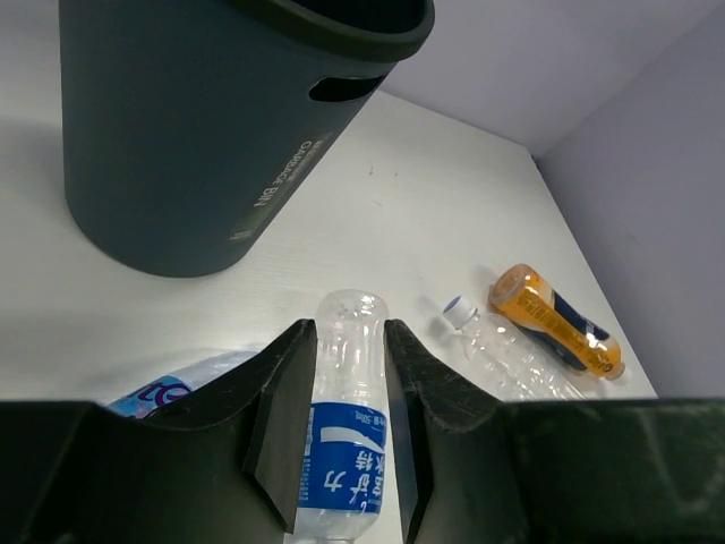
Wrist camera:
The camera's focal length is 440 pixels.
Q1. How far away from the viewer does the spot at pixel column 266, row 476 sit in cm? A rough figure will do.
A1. ~7 centimeters

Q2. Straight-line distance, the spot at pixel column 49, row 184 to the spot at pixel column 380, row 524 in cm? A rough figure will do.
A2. ~37 centimeters

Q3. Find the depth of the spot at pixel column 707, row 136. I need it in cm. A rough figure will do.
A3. ~70 centimeters

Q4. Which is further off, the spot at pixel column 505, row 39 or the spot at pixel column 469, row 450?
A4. the spot at pixel column 505, row 39

